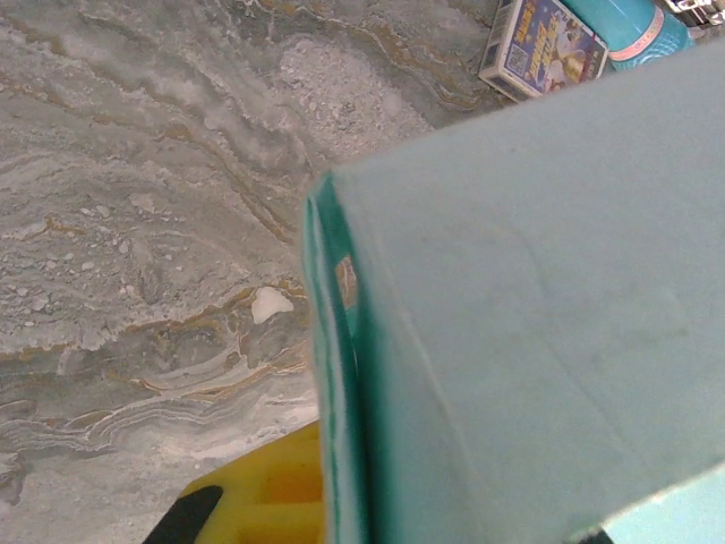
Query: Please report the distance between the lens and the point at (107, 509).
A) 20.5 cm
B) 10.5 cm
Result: A
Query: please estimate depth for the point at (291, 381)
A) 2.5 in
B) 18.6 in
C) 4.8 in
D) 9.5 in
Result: D
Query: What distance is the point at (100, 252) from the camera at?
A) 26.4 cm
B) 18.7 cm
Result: B
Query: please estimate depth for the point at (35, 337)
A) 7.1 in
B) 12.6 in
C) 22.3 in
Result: A
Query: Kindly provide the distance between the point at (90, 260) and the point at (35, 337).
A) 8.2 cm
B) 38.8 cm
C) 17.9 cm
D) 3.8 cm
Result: D
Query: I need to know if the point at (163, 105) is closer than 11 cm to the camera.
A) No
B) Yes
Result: A
